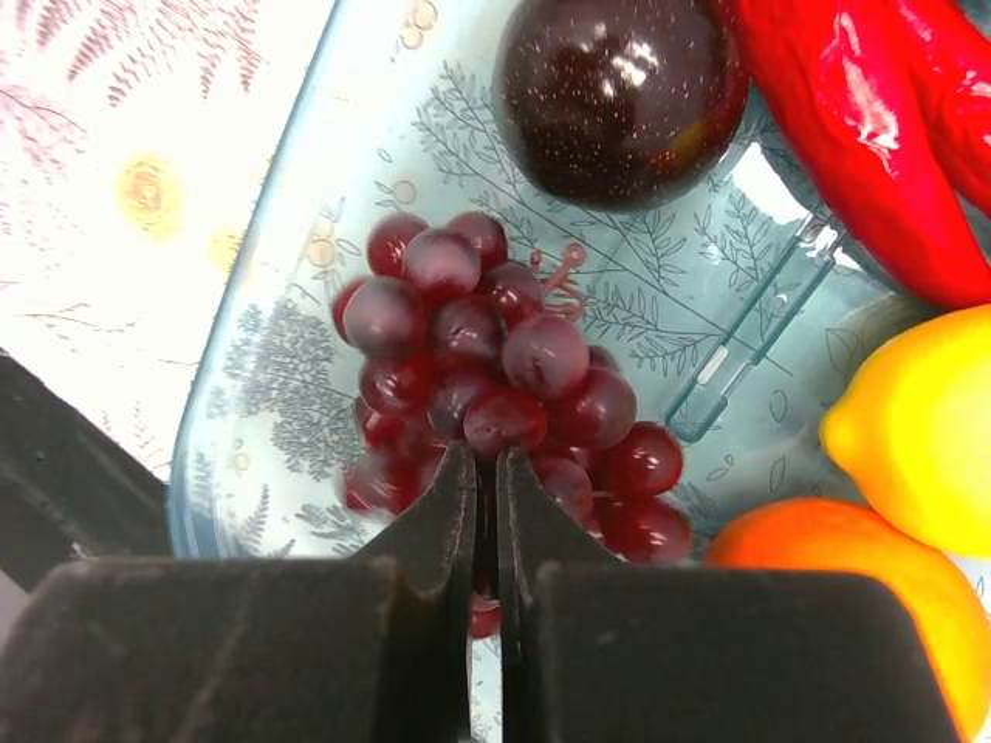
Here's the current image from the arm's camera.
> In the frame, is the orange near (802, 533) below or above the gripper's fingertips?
Below.
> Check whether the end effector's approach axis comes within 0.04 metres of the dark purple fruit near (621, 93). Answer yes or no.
No.
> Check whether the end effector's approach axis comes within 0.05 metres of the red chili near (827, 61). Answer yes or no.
No.
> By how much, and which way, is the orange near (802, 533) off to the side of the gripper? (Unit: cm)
right: 8.7
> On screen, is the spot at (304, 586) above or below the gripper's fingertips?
Below.
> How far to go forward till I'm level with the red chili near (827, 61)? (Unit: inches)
2.7
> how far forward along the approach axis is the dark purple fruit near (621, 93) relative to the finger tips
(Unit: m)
0.056
